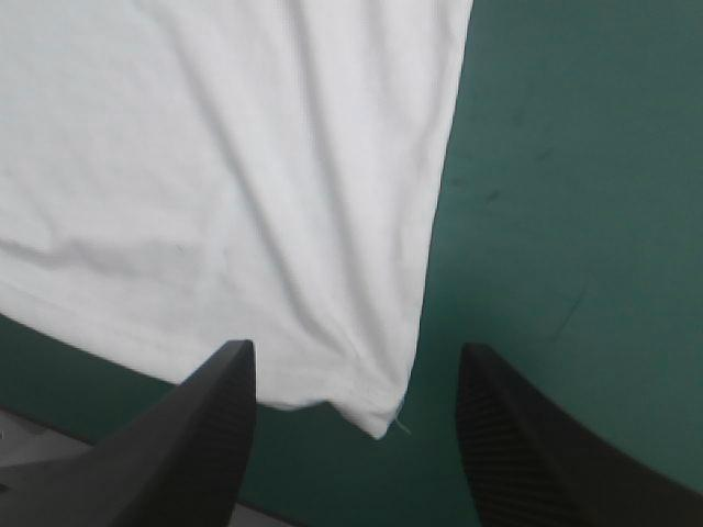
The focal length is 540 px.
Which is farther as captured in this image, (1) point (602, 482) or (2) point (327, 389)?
(2) point (327, 389)

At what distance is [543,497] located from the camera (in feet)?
0.242

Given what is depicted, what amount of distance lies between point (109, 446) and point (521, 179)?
0.712 ft

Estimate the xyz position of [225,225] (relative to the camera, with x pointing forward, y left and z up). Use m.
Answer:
(0.277, 0.063, 0.006)

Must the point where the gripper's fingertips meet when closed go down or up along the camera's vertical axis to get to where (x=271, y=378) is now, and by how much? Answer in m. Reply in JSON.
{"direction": "down", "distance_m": 0.035}

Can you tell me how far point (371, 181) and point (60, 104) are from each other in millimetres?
178

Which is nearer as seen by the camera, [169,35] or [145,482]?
[145,482]

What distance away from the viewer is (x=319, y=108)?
273 millimetres

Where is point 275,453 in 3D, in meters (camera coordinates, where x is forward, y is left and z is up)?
(0.259, 0.036, -0.103)

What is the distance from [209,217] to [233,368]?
18.7 cm

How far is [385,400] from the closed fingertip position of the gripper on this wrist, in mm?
136

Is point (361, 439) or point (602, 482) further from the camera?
point (361, 439)

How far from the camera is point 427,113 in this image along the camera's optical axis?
258 mm

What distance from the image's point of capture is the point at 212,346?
271mm

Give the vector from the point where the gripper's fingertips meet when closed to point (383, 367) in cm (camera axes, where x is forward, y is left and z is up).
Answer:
(13.0, -1.4, -2.8)

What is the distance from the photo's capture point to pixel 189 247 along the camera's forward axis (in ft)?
0.914

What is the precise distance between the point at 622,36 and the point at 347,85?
131 mm

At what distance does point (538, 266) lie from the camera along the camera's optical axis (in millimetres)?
247

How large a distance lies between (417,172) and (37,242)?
0.206 metres

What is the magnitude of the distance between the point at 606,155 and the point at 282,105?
15.7cm

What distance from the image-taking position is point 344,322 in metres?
0.258

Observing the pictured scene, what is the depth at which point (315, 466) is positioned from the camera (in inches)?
10.07

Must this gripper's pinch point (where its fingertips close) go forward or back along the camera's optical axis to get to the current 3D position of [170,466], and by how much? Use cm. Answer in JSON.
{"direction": "back", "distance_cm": 5.0}

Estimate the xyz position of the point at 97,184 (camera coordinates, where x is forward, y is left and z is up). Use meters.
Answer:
(0.291, 0.134, 0.028)

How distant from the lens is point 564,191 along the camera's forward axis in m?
0.250
